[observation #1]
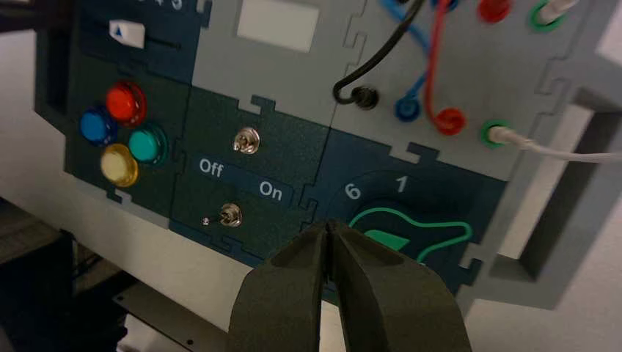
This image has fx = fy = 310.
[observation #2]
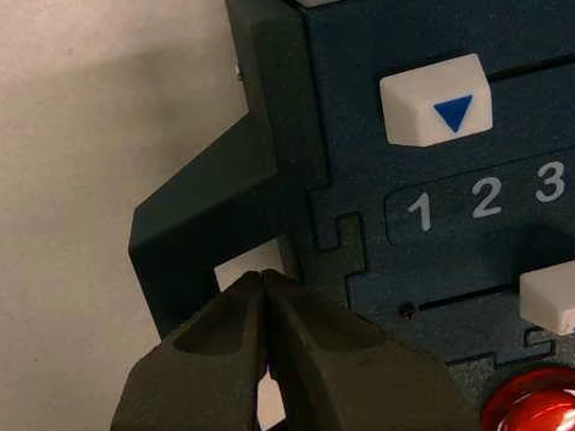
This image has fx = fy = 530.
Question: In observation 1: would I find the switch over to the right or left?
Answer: Left.

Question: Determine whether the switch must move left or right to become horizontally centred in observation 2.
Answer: Left.

